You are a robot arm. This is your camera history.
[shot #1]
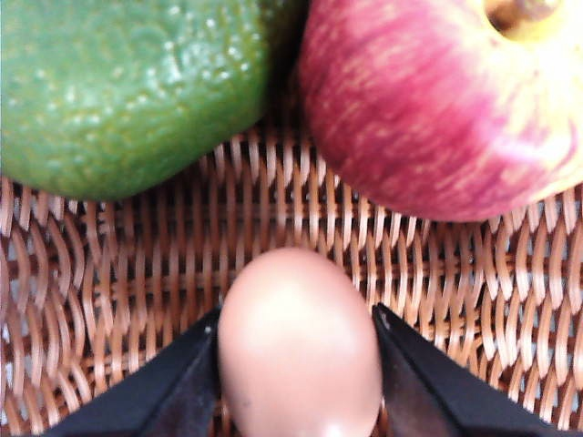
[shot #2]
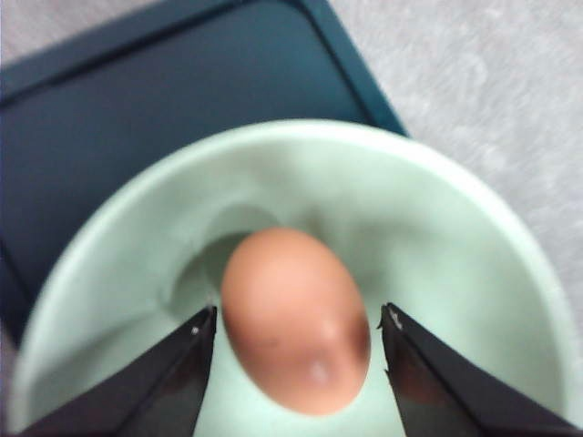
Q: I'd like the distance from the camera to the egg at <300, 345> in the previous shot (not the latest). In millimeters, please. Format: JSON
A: {"result_mm": 98}
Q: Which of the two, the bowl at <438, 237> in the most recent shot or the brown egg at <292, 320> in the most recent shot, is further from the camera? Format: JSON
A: {"result": "bowl"}
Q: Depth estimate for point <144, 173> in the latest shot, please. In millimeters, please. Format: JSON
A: {"result_mm": 161}
